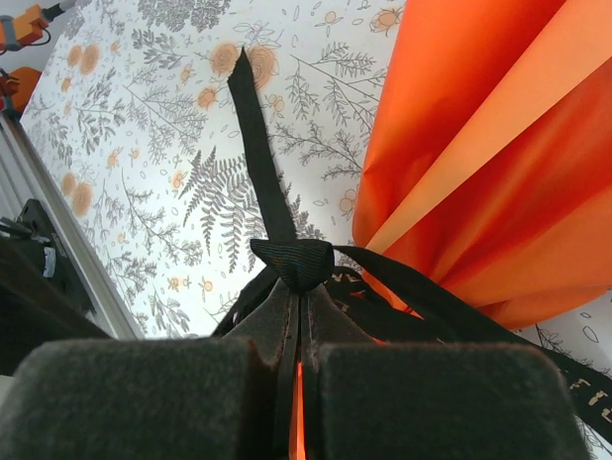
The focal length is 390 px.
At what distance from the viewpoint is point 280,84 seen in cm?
31.6

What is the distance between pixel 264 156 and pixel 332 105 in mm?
67

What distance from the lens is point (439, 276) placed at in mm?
192

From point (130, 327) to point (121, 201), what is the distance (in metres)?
0.131

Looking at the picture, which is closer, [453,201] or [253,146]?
[453,201]

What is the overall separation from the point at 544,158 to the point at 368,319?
109 mm

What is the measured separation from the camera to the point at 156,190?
0.381 meters

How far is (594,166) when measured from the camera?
156 mm

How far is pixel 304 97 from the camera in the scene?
0.992 feet

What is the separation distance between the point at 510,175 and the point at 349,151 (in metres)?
0.125

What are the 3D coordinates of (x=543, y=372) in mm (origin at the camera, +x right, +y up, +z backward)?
(20, -12, -33)

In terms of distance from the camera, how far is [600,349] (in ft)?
0.619

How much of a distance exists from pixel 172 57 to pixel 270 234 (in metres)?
0.232

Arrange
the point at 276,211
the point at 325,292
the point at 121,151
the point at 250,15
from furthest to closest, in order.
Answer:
1. the point at 121,151
2. the point at 250,15
3. the point at 276,211
4. the point at 325,292

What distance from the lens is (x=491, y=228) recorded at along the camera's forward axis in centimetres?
18.0

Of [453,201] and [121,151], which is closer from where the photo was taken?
[453,201]

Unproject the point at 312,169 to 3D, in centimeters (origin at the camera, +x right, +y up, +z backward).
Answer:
(0.5, 4.5, -29.0)

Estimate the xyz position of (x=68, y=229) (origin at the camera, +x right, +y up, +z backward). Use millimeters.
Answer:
(-283, 1, -461)

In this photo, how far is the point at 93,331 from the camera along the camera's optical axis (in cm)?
14.0

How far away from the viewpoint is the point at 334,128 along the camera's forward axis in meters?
0.285

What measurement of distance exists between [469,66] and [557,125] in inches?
1.72

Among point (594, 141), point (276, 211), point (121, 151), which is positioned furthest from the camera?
point (121, 151)

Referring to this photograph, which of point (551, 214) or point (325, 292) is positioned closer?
point (325, 292)
